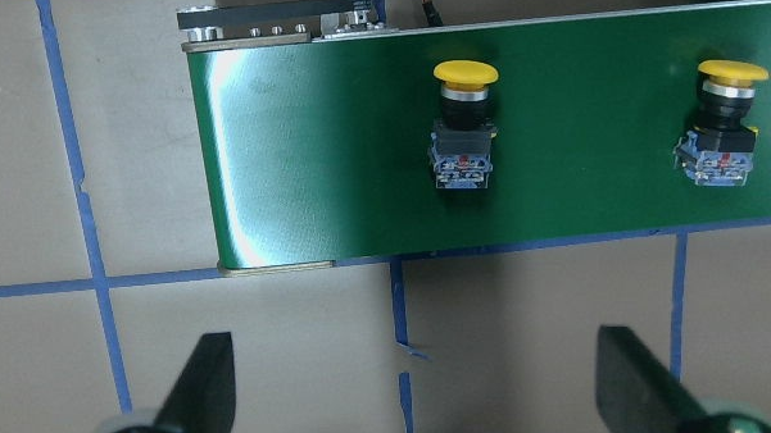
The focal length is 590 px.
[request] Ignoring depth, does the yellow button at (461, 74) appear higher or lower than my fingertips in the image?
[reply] higher
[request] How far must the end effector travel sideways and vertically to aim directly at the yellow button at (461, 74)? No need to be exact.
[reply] right 4 cm, up 7 cm
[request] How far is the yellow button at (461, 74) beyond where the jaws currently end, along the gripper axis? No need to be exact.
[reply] 21 cm
